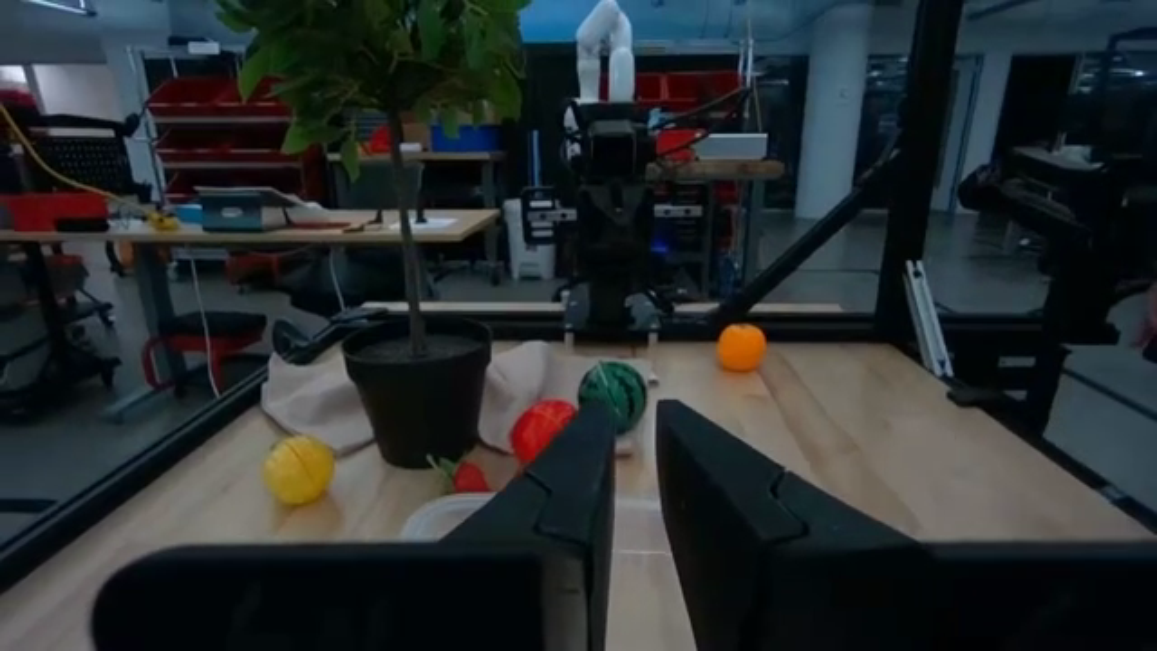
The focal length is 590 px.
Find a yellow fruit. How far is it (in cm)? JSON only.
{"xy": [299, 462], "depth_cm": 41.5}
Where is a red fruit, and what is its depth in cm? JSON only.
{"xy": [548, 415], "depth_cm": 45.4}
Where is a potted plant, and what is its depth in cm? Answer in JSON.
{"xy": [395, 56], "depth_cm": 37.8}
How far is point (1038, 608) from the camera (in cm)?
3.4
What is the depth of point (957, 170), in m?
5.147
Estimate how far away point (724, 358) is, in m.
0.669
